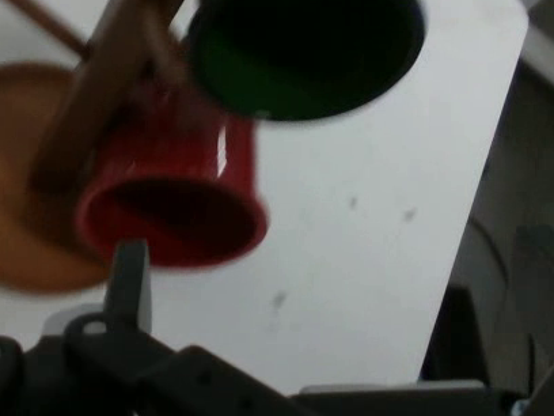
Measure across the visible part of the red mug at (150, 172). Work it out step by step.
Physical span ~ 7.9 cm
Opposite edges: (94, 165), (255, 187)
Apparent span = sqrt((255 - 94)**2 + (187 - 165)**2) = 162 px
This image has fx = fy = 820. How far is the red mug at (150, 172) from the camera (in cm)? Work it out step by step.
Distance = focal length * physical span / apparent span = 820 * 7.9 / 162 = 40.0 cm
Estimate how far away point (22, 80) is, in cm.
49.1
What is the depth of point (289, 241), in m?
0.542
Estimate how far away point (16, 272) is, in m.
0.449
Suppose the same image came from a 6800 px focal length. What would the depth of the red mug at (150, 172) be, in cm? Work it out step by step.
Distance = focal length * physical span / apparent span = 6800 * 7.9 / 162 = 331.6 cm
